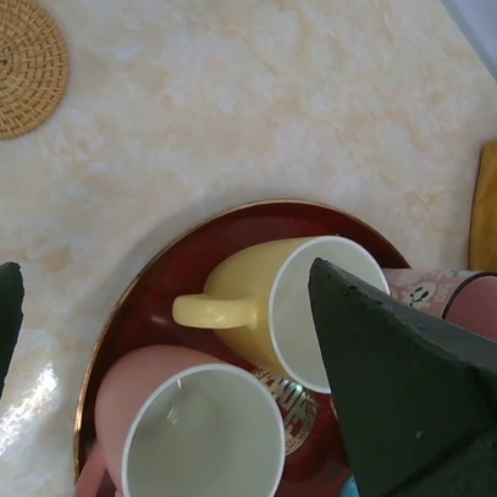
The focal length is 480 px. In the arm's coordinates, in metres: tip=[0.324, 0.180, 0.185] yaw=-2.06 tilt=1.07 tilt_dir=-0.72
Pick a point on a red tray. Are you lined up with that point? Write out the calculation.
Red tray: pixel (155, 277)
Spot straight below the gripper: (67, 276)
Gap right in the picture ≈ 0.056 m
Gap up in the picture ≈ -0.001 m
Picture right, in the arm's axes = (cos(yaw), sin(yaw)) = (cos(-2.06), sin(-2.06)) = (-0.470, -0.883)
Picture up, in the arm's axes = (-sin(yaw), cos(yaw)) = (0.883, -0.470)
Move = gap right · picture right + gap up · picture up = 0.056 · (-0.470, -0.883) + (-0.001) · (0.883, -0.470) = (-0.027, -0.049) m
New position = tip + move = (0.324, 0.180) + (-0.027, -0.049) = (0.297, 0.131) m
Distance to move = √((-0.027)² + (-0.049)²) = 0.056 m
Lined up (within 0.02 m)? 0.056 ≥ 0.02, so no
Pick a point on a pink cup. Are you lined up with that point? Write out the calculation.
Pink cup: pixel (186, 430)
Spot straight below the gripper: (67, 276)
Gap right in the picture ≈ 0.069 m
Gap up in the picture ≈ -0.092 m
Picture right, in the arm's axes = (cos(yaw), sin(yaw)) = (cos(-2.06), sin(-2.06)) = (-0.470, -0.883)
Picture up, in the arm's axes = (-sin(yaw), cos(yaw)) = (0.883, -0.470)
Move = gap right · picture right + gap up · picture up = 0.069 · (-0.470, -0.883) + (-0.092) · (0.883, -0.470) = (-0.114, -0.018) m
New position = tip + move = (0.324, 0.180) + (-0.114, -0.018) = (0.210, 0.162) m
Distance to move = √((-0.114)² + (-0.018)²) = 0.115 m
Lined up (within 0.02 m)? 0.115 ≥ 0.02, so no
